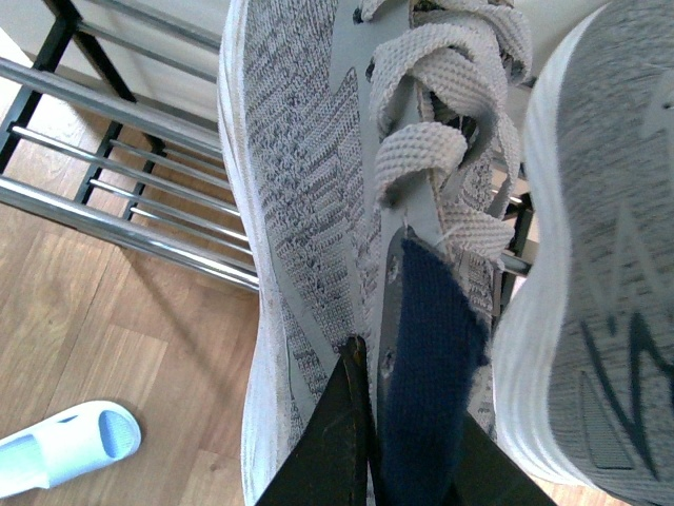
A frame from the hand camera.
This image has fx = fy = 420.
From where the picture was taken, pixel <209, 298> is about 29 in away.
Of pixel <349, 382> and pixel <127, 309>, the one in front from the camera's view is pixel <349, 382>.
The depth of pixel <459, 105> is 3 in.
